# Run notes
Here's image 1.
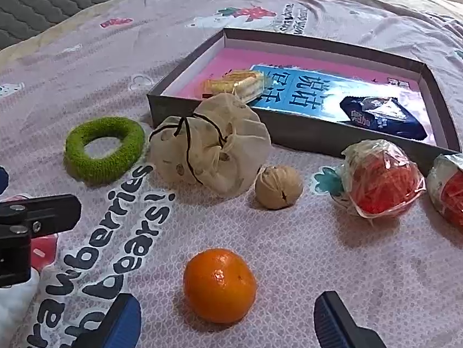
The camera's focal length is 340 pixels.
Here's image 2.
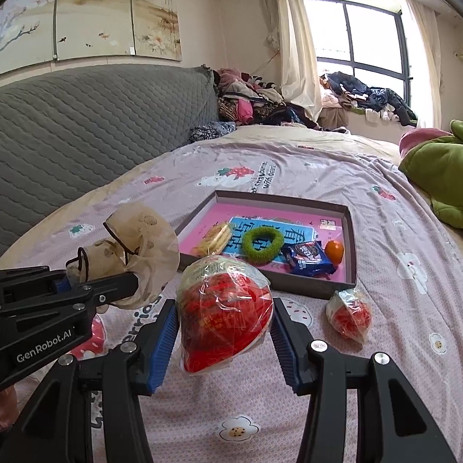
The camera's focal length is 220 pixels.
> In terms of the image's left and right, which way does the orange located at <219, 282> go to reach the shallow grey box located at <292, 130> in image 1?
right
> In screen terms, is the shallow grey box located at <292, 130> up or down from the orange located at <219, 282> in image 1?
up
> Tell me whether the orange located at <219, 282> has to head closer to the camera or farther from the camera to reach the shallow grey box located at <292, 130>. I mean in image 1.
farther
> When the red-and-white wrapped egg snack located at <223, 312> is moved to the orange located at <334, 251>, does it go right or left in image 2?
right
